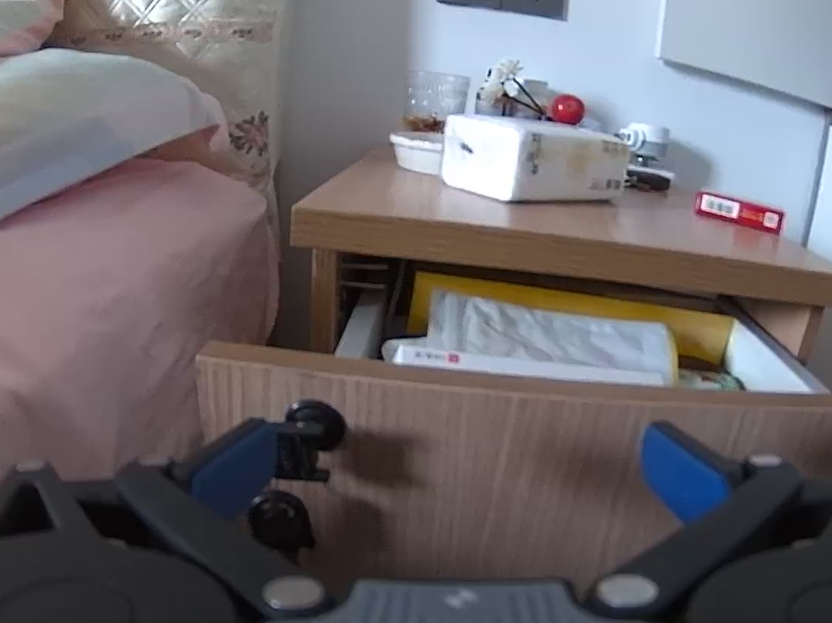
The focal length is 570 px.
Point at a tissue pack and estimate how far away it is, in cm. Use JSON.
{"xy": [534, 158], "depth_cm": 40.4}
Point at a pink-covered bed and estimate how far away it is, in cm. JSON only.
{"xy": [33, 274], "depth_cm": 25.1}
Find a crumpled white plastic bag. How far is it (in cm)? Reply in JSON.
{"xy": [547, 334], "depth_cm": 40.0}
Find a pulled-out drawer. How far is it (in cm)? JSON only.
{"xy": [578, 399], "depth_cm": 20.6}
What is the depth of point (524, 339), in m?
0.390
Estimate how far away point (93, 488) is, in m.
0.077
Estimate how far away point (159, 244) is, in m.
0.370
